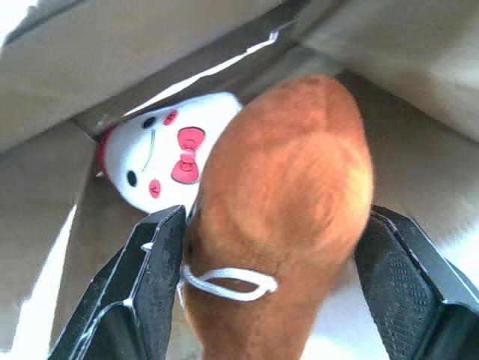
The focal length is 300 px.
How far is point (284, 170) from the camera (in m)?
0.070
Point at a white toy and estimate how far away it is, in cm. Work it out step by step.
Pixel: (168, 154)
Edge pixels: (130, 205), (183, 101)
Size in pixels = √((183 - 130)² + (205 - 101)²) = 117 px
True size ≈ 5.9 cm
Depth = focal length · true size / size in pixels = 300 · 5.9 / 117 = 15.1 cm
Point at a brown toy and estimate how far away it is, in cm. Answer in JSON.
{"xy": [285, 226], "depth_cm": 7.0}
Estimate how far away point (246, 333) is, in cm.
8.1
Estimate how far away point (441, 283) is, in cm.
6.2
